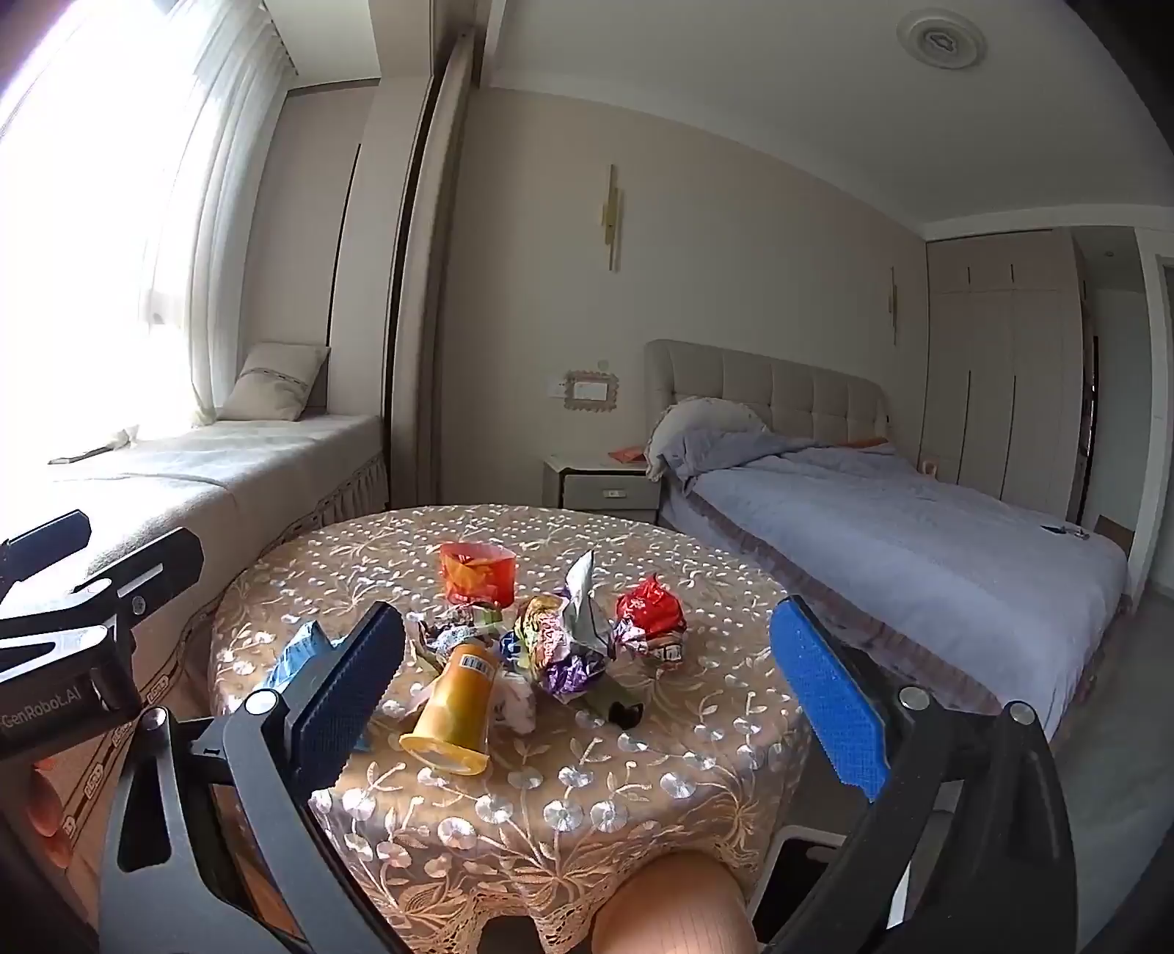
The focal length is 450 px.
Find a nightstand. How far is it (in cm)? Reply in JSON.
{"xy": [596, 485], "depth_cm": 191.1}
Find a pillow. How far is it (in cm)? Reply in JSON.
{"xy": [275, 382], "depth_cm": 133.6}
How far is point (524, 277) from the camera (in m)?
2.010
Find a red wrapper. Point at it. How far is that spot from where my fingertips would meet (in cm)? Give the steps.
Where the fingertips would meet: at (589, 606), depth ≈ 12.9 cm
Red wrapper: at (650, 617), depth ≈ 41.9 cm
Forward = object depth - fingertip depth = 41.9 - 12.9 = 29.0 cm
Right of the fingertips ≈ 6.1 cm
Down from the fingertips ≈ 9.4 cm
Straight-line distance = sqrt(forward^2 + right^2 + down^2) = sqrt(29.0^2 + 6.1^2 + 9.4^2) = 31.1 cm
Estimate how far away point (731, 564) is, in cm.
68.9
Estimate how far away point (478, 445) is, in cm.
213.0
